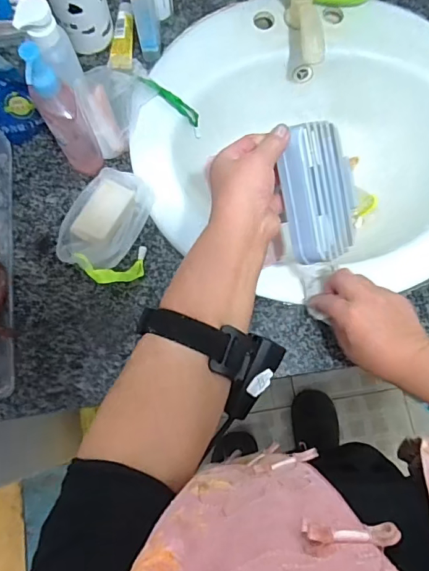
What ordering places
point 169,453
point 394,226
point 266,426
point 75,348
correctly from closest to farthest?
point 169,453 → point 75,348 → point 394,226 → point 266,426

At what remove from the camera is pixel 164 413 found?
309 millimetres

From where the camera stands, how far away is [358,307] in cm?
46.1

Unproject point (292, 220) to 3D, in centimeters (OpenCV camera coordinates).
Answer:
(7.3, -6.1, 43.4)

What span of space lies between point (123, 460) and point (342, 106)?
60.3 centimetres

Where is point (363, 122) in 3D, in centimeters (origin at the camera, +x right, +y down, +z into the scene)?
(22.0, -24.1, 69.0)

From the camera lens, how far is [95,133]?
0.57 metres

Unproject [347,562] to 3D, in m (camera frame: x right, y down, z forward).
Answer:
(0.054, 0.112, 0.186)

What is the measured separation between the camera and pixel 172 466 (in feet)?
0.99

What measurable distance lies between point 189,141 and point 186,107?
0.140 feet

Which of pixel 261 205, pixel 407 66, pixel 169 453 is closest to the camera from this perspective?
pixel 169 453

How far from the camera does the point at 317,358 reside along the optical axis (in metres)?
0.55

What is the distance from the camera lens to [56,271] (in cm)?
58.0

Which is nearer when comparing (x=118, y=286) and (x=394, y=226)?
(x=118, y=286)

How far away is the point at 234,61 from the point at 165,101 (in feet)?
0.38

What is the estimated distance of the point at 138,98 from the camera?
609mm

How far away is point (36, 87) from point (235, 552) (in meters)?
0.45

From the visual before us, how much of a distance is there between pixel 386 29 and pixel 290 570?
2.270 feet

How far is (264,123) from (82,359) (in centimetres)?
43.6

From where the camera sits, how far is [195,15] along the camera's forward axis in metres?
0.68

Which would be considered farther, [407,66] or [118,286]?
[407,66]

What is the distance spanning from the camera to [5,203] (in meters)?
0.60
